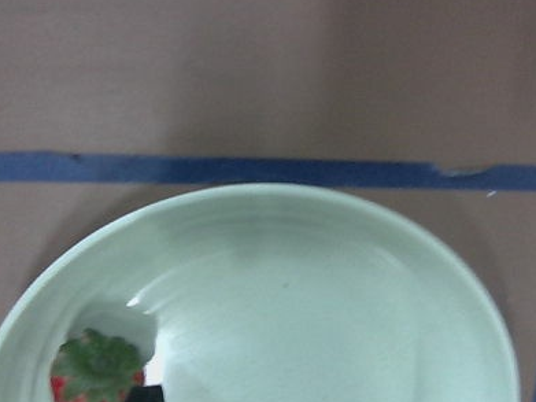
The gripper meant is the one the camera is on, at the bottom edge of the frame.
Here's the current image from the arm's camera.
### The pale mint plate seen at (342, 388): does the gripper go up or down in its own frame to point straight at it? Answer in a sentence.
To aim directly at the pale mint plate seen at (342, 388), the end effector must shift, in its own frame, down.

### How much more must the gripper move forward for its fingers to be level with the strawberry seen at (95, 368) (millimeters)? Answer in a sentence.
Moving straight along its axis, the tool tip reaches the level of the strawberry seen at (95, 368) after 49mm.

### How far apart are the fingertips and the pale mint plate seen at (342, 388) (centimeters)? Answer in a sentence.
From the end effector fingertips to the pale mint plate seen at (342, 388) it is 9.4cm.

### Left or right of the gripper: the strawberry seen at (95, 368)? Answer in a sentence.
Relative to the gripper, the strawberry seen at (95, 368) is on the left.

